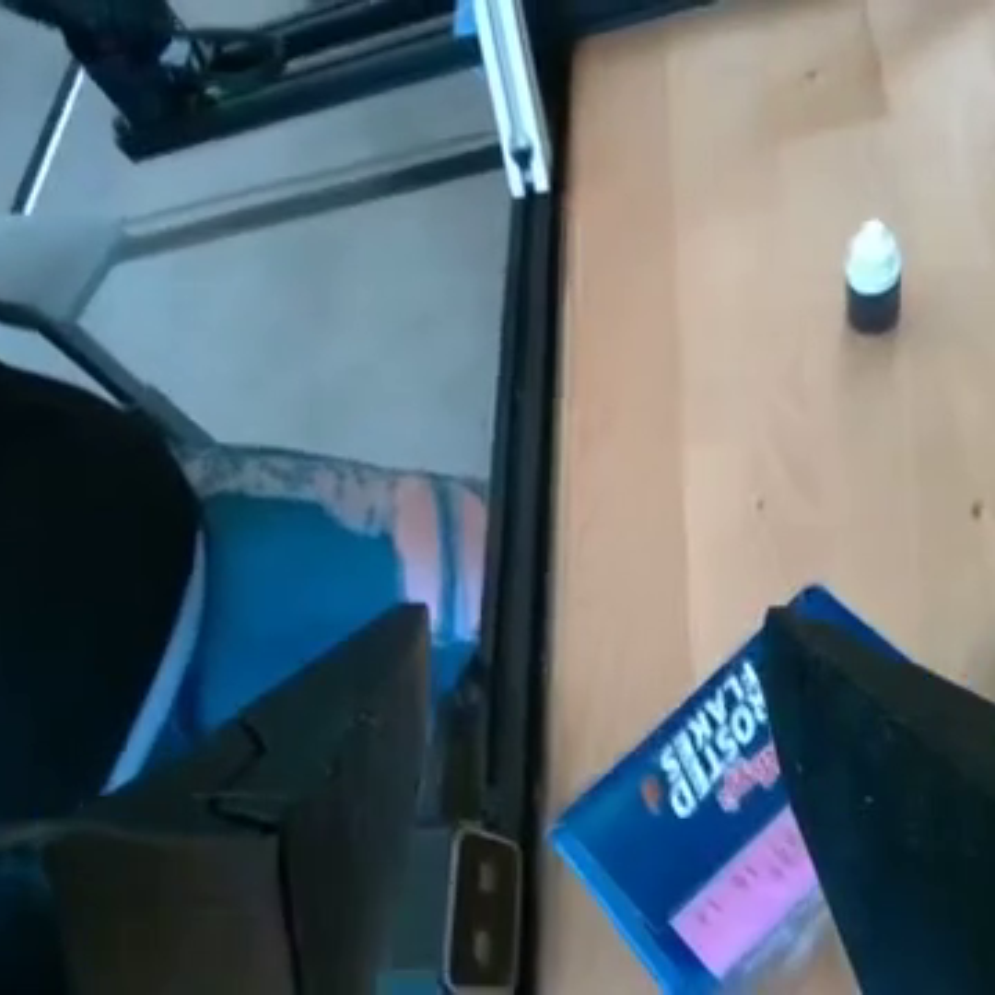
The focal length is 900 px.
image from the wrist: is it up or down to get on the blue cereal box at (706,813) Down, toward the blue cereal box at (706,813).
What's the forward offset of the blue cereal box at (706,813) from the fingertips along the tool axis? Report lengths in millimetres. 36 mm forward.
Please say if the blue cereal box at (706,813) is on the left or right of the tool. Right!
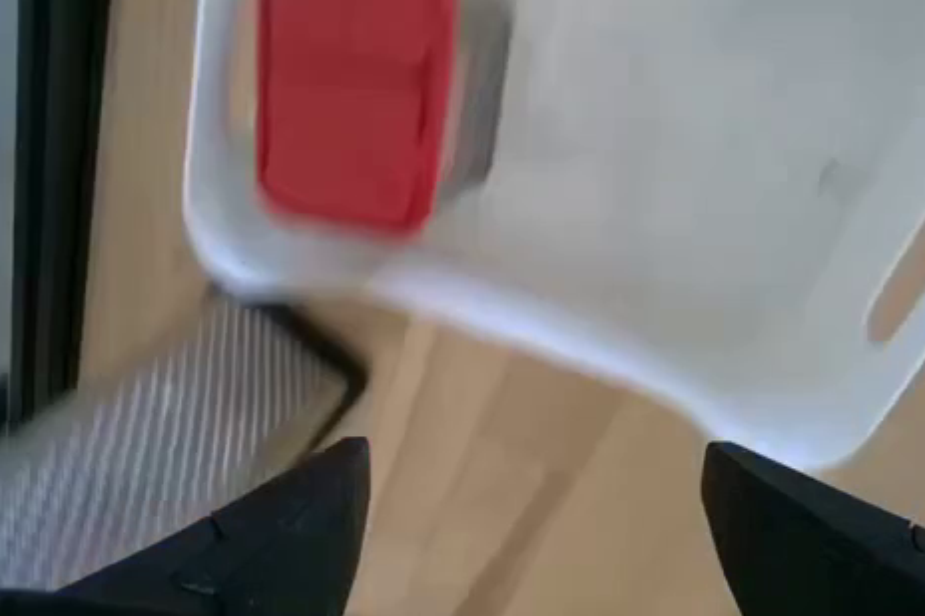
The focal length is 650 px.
image from the wrist: is it up or down to get on the red box at (353,100) Up, toward the red box at (353,100).
What's the forward offset of the red box at (353,100) from the fingertips along the tool axis? Report lengths in millimetres. 68 mm forward.
Please say if the red box at (353,100) is on the left or right of the tool. Left!
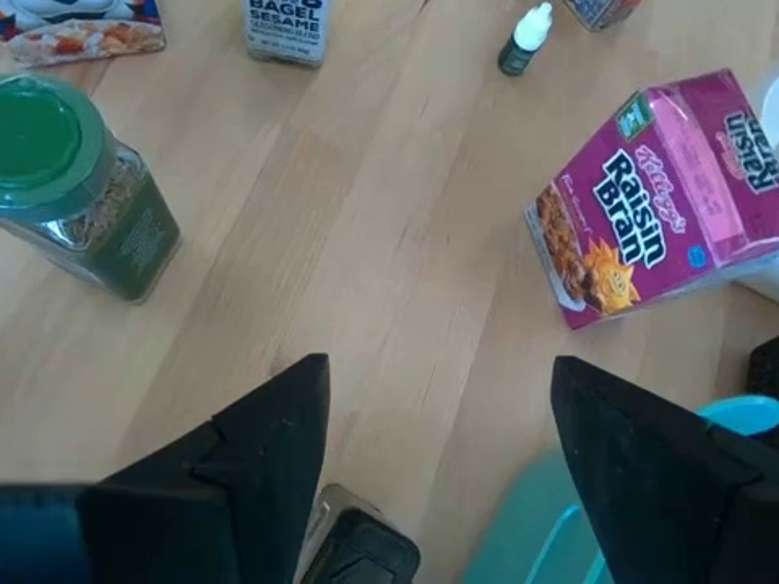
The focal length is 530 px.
image from the wrist: is it up or down to get on the pink Raisin Bran box at (675,195) Up, toward the pink Raisin Bran box at (675,195).
What's the forward offset of the pink Raisin Bran box at (675,195) from the fingertips along the tool axis? Report lengths in millimetres. 90 mm forward.
Please say if the pink Raisin Bran box at (675,195) is on the left or right of the tool. Right!
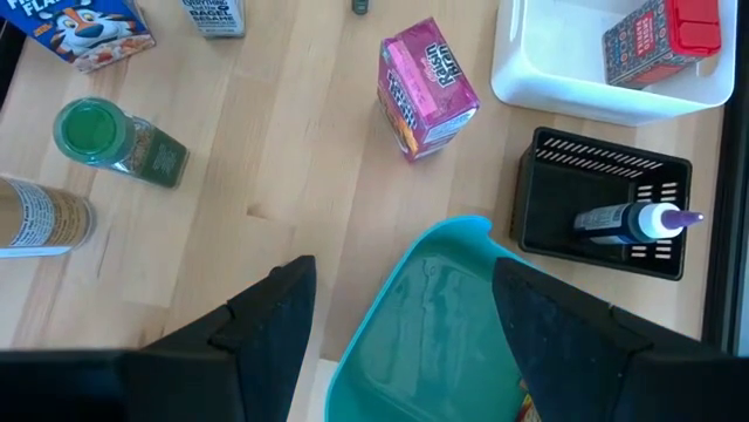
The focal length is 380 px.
image from the wrist: is it up or down to get on the pink box at (426,100) Up, toward the pink box at (426,100).
What's the forward offset of the teal basket at (435,328) from the fingertips along the tool axis? Report lengths in millimetres. 200 mm forward.
Please say if the red box at (655,38) is on the left or right of the tool. Right!
